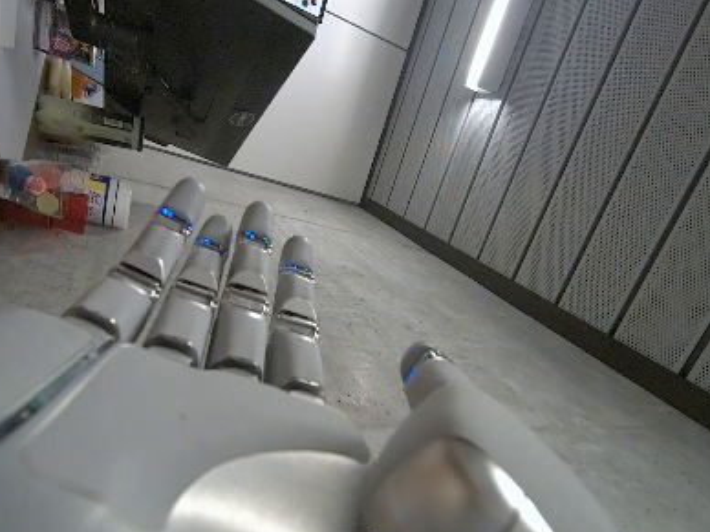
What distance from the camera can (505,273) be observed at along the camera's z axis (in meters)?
1.677

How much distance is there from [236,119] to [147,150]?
1199 mm

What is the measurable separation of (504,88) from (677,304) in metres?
1.028

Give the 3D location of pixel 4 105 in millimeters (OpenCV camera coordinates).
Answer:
(-574, -244, 613)

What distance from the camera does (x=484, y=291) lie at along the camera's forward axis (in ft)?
5.546

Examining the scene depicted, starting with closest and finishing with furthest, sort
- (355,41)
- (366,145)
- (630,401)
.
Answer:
(630,401), (355,41), (366,145)

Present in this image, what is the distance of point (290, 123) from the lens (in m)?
2.287

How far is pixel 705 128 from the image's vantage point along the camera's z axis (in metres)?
1.220

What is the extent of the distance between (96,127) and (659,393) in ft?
5.208

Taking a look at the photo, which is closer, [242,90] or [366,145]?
[242,90]

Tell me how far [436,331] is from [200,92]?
0.784 metres

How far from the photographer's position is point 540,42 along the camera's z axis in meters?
1.693

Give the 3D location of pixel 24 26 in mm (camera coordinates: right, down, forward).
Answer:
(-569, -381, 651)

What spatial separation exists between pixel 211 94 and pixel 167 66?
0.343ft

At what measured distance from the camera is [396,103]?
247.5cm

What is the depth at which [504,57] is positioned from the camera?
1.780 meters

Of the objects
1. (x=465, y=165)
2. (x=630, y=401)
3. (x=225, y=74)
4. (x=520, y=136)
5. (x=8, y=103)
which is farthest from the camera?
(x=465, y=165)

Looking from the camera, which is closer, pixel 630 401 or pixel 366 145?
pixel 630 401

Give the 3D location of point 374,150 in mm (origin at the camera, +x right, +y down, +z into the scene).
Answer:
(105, -660, 2564)

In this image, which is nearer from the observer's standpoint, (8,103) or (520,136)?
(8,103)

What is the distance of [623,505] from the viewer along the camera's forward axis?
654 mm

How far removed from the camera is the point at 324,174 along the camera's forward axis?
2.486 meters

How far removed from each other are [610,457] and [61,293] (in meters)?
0.986
